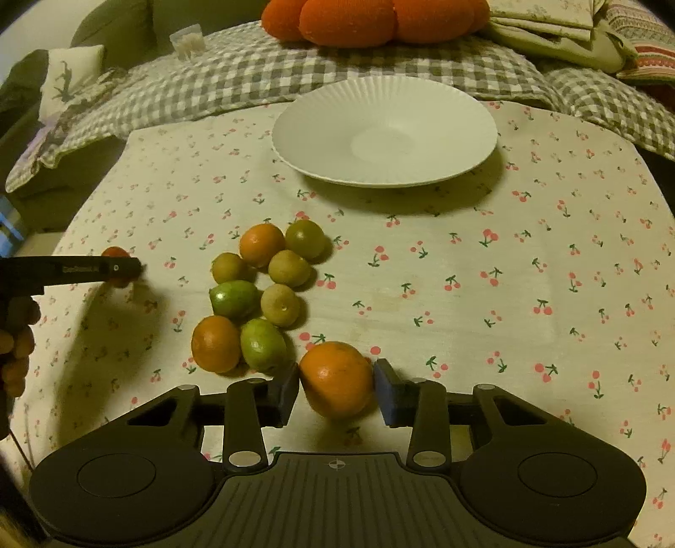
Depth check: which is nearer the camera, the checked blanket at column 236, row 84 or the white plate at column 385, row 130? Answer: The white plate
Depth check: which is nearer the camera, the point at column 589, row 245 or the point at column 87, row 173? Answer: The point at column 589, row 245
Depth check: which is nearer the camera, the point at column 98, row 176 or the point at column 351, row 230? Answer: The point at column 351, row 230
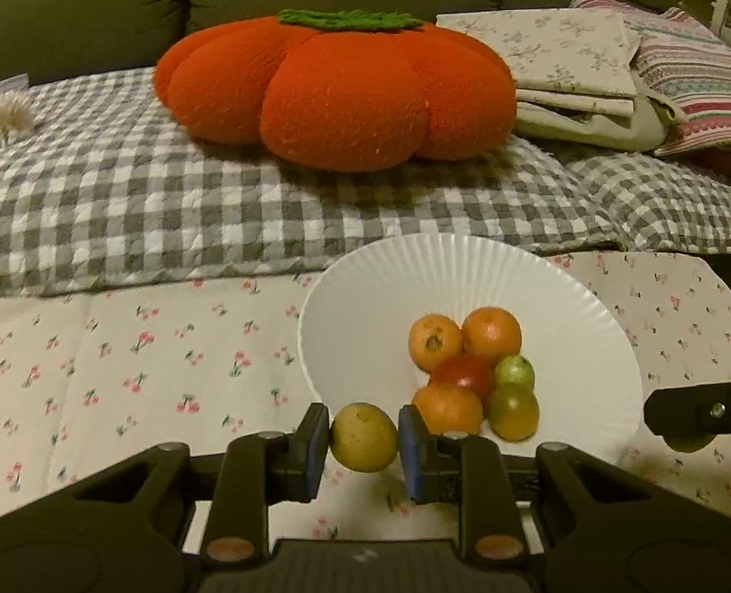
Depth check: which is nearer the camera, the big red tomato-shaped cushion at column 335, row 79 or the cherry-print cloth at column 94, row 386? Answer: The cherry-print cloth
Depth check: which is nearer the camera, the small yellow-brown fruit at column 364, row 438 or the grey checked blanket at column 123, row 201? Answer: The small yellow-brown fruit
